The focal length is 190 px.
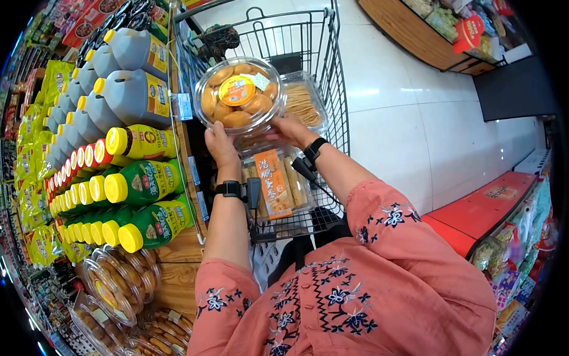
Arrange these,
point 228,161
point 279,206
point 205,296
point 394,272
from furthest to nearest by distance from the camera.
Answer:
point 279,206
point 228,161
point 205,296
point 394,272

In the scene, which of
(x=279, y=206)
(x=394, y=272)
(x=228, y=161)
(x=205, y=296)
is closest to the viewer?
(x=394, y=272)

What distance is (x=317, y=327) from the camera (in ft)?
0.503

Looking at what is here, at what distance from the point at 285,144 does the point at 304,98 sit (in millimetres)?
173

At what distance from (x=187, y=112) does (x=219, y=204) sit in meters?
0.289

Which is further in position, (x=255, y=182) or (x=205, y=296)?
(x=255, y=182)

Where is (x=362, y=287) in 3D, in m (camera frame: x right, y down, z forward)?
(0.100, 0.137, 0.196)

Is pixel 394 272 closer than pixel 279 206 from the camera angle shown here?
Yes

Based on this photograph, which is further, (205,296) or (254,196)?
(254,196)

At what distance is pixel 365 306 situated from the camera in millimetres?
163

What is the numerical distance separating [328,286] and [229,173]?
29.2 centimetres

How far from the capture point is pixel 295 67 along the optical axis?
65.5 centimetres

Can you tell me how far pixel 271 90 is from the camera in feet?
1.505

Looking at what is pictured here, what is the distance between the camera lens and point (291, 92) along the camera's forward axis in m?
0.590

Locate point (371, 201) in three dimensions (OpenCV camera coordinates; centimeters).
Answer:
(14.9, 4.0, 29.8)

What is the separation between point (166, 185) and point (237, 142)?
278mm

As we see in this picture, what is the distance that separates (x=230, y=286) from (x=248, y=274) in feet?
0.205

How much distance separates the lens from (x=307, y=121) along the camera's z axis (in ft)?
1.933

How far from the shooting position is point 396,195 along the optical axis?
0.283 meters

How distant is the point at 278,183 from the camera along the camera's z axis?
1.889ft

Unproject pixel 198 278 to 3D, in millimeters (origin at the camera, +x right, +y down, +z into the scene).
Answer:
(-149, 180, 279)

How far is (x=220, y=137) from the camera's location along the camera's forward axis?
1.339ft

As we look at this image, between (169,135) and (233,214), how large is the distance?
0.879 feet
